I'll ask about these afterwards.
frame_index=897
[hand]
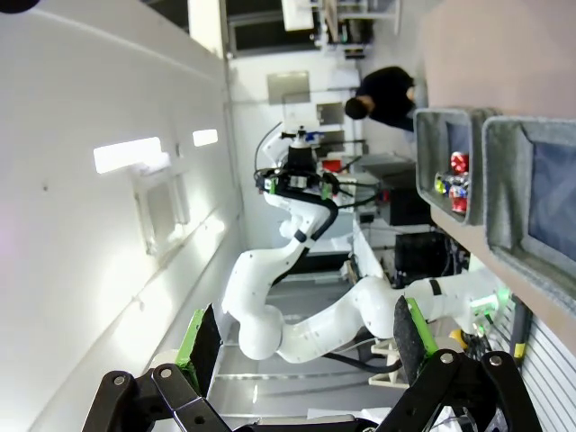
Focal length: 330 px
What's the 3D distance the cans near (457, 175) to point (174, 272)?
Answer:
9.3 feet
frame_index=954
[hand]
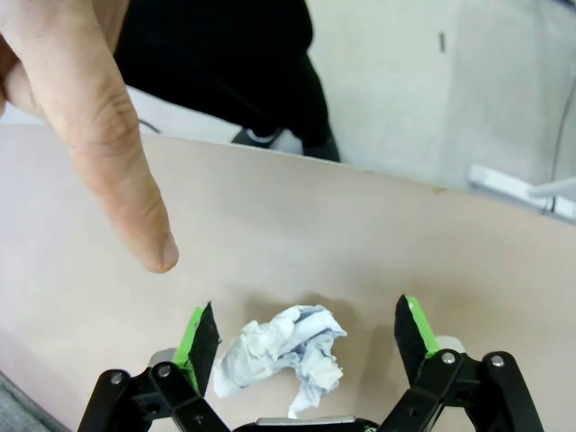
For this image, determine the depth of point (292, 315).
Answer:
0.5 feet
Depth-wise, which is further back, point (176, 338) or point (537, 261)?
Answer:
point (176, 338)
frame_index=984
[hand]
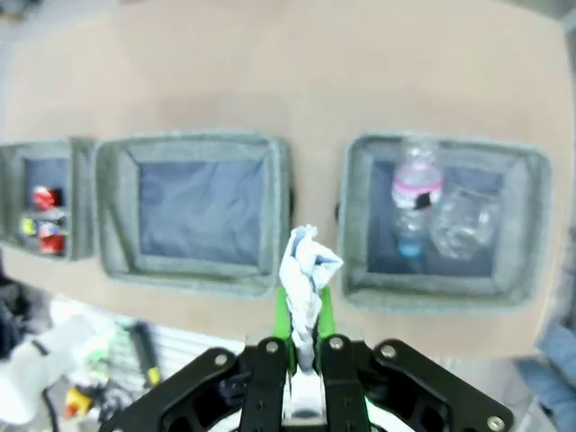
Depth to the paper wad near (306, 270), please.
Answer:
0.4 feet
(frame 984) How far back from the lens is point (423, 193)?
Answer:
1.2 feet
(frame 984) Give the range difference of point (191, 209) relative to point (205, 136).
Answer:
0.3 feet
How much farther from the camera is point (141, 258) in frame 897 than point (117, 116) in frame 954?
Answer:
8.0 feet
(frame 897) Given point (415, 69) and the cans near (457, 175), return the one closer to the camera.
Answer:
the cans near (457, 175)
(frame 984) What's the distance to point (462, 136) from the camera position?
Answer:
1.4 feet
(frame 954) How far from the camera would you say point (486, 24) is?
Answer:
3.1 feet
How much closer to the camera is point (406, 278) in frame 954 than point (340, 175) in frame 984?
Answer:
1.0 feet
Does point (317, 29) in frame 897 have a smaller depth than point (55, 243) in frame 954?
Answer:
nope
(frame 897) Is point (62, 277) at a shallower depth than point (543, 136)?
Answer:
nope
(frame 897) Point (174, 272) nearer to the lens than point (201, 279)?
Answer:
yep
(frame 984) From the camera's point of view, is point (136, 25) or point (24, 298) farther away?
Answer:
point (24, 298)
